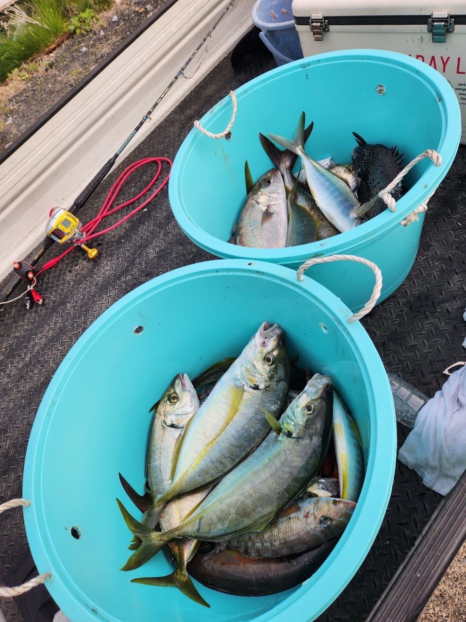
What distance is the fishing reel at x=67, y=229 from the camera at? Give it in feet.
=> Its depth is about 4.5ft.
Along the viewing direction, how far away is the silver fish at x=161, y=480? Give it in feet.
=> Roughly 3.0ft.
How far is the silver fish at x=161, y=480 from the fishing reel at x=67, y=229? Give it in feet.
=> My estimate is 2.3ft.
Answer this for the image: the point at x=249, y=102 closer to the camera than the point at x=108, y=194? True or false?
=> True
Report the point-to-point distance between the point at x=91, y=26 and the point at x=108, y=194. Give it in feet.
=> Around 1.6ft, point to point.
